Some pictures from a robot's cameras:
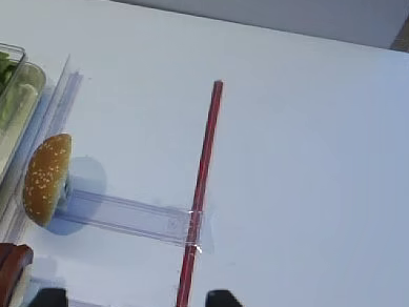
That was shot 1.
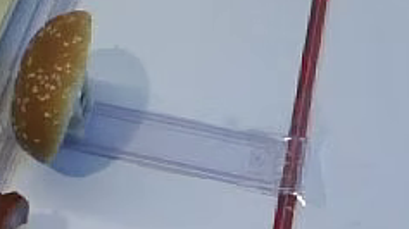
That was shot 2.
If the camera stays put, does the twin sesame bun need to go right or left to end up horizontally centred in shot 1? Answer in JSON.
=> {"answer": "right"}
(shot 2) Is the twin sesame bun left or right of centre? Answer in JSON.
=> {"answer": "left"}
